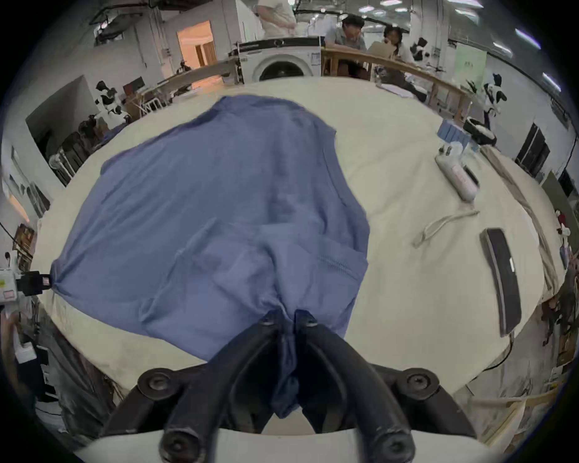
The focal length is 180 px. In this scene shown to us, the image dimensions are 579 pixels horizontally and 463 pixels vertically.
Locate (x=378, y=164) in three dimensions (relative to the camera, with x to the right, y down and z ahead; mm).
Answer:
(135, -103, 235)

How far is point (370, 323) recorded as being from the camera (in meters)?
0.13

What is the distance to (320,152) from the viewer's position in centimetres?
24.1

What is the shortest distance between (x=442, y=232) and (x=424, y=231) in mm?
34

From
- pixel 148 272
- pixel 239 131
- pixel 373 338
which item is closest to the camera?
pixel 373 338

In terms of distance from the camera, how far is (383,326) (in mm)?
126

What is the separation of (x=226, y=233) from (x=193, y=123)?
35.7cm

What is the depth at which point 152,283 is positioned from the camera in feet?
0.46

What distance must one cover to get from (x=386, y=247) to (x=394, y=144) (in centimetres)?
23.1

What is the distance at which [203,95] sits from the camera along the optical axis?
0.66 m

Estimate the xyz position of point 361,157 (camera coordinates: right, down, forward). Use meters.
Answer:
(0.112, -0.114, 0.244)

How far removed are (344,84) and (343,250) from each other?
2.617ft

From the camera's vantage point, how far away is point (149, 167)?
27.1 centimetres

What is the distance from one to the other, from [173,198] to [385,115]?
510 mm

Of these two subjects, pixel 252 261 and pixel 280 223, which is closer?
pixel 252 261

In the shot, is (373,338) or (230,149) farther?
(230,149)

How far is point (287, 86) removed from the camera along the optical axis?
544mm

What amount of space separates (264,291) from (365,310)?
0.292ft

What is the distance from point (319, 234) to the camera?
15.7 cm

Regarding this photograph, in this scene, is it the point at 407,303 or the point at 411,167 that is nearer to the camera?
the point at 407,303

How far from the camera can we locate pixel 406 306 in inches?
5.19

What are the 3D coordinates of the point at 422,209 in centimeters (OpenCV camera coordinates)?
(17.2, -2.9, 18.8)

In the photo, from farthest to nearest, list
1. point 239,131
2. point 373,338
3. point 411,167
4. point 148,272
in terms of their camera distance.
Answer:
point 239,131, point 411,167, point 148,272, point 373,338
